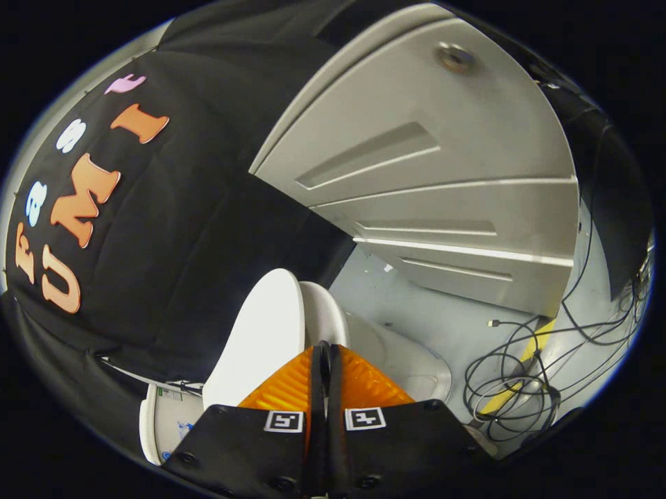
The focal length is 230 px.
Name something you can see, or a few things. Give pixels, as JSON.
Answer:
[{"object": "grey panels", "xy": [443, 187]}]

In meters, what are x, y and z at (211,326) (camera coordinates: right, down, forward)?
(-0.651, 0.469, 1.036)

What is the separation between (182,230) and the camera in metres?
0.85

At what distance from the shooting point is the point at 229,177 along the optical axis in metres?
0.91

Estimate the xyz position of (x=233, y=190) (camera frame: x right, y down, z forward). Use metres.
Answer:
(-0.447, -0.313, 0.931)

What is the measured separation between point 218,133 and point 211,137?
3.9 cm

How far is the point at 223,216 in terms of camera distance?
0.94 metres

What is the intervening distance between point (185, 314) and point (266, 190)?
0.82 m

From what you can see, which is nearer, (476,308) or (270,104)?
(476,308)

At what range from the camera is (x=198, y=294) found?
0.96 m

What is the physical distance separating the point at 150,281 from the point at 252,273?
1.747 ft

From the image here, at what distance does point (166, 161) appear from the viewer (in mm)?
732

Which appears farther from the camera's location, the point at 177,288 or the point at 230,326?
the point at 230,326

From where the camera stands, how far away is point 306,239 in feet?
3.91

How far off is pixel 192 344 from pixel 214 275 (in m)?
0.52

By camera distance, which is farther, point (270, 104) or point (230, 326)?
point (230, 326)

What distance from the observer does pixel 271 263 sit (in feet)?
3.69

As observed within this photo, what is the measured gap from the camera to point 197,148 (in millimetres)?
791
